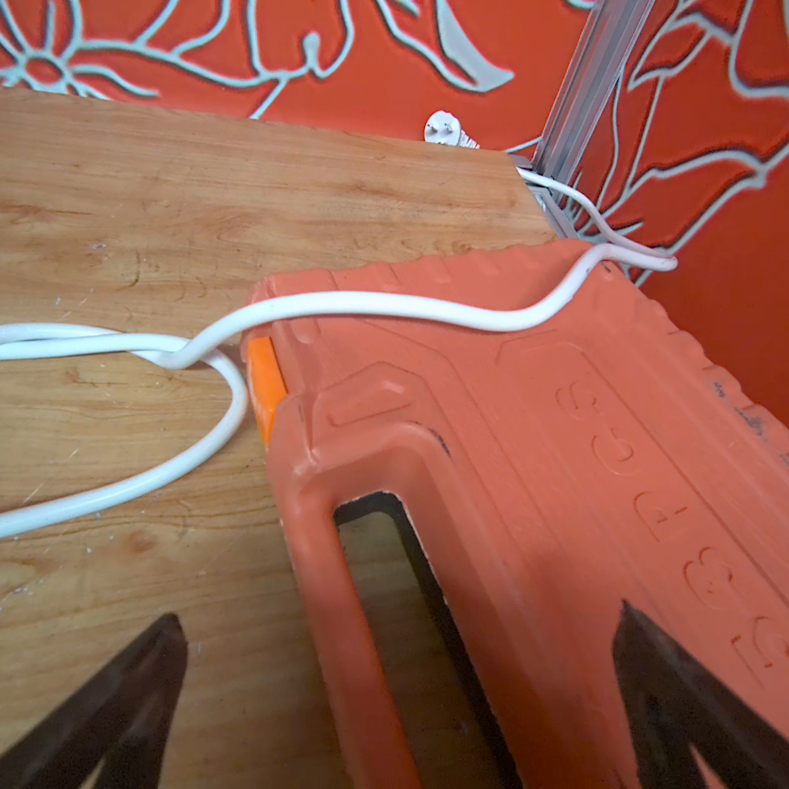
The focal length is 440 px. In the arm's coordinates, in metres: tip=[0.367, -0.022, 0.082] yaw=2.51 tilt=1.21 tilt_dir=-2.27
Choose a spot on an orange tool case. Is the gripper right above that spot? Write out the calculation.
Orange tool case: at (603, 444)
Spot straight below the gripper: (385, 665)
Error right in the picture ≈ 0.071 m
Error up in the picture ≈ 0.063 m
Picture right, in the arm's axes = (cos(yaw), sin(yaw)) = (cos(2.51), sin(2.51)) = (-0.807, 0.590)
Picture up, in the arm's axes = (-sin(yaw), cos(yaw)) = (-0.590, -0.807)
Move = error right * picture right + error up * picture up = 0.071 * (-0.807, 0.590) + 0.063 * (-0.590, -0.807) = (-0.094, -0.009) m
Target = tip + move = (0.367, -0.022) + (-0.094, -0.009) = (0.273, -0.031) m
Length of the move = sqrt((-0.094)^2 + (-0.009)^2) = 0.094 m
Lined up (within 0.02 m)? 0.094 >= 0.02, so no
